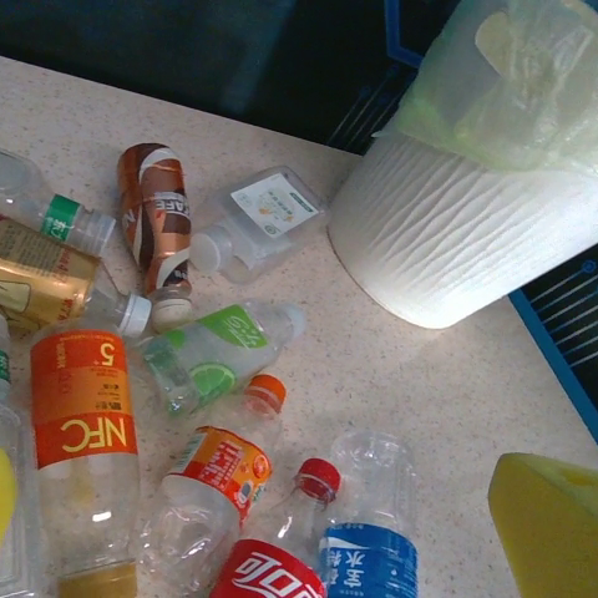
If I'm facing the camera, should I look to my left or right of the brown bottle at (155, 212) to find the red cola bottle at (270, 574)?
Left
Asked to hand over the left-hand one of the two as seen in the picture, which would you give, the red cola bottle at (270, 574) or the orange NFC bottle at (81, 424)?
The orange NFC bottle
Camera's view: is leftward or rightward the way to push the blue-labelled bottle at (369, 548) so it ends up touching the brown bottle at (155, 212)?
Leftward
A crop window starts centred on the image; to bring it closer to the bin at (456, 238), should it slide right or left?
Right
The orange NFC bottle at (81, 424) would fall on which page of a book spread, left or right, if the image is printed as-is?
Left
Subtracting the camera distance of the brown bottle at (155, 212) from that of the orange NFC bottle at (81, 424), is the result negative or positive?
Negative
